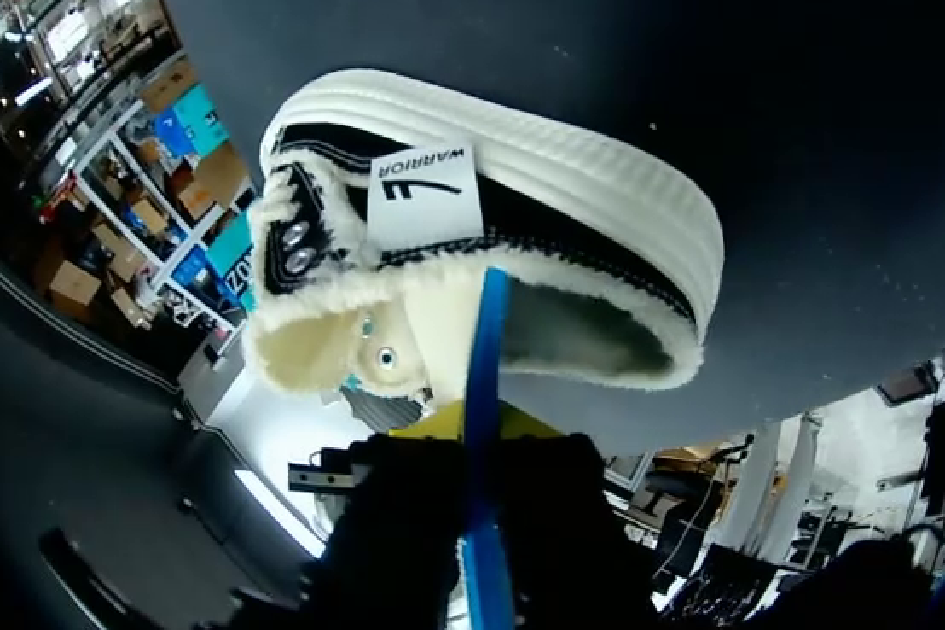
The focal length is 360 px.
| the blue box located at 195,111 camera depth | 95.9 cm |
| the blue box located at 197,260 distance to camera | 262.8 cm |
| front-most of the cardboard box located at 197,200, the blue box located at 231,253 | the blue box |
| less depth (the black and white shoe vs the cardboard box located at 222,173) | the black and white shoe |
